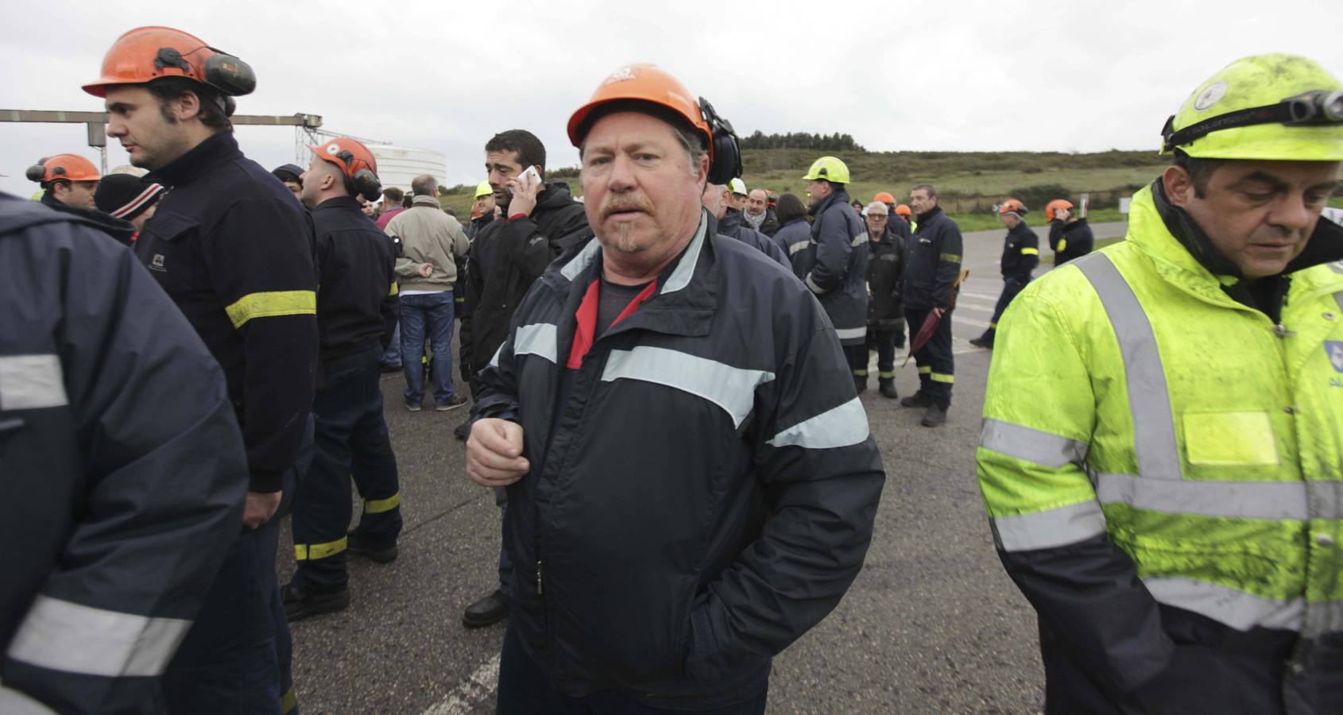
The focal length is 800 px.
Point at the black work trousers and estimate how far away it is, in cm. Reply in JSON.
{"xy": [336, 467], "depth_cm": 266.2}
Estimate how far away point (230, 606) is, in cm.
172.1
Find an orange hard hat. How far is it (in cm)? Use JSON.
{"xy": [665, 105], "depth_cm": 143.1}
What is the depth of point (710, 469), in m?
1.371
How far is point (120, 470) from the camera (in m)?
1.105
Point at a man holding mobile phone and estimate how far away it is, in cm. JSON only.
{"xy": [513, 274], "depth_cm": 280.3}
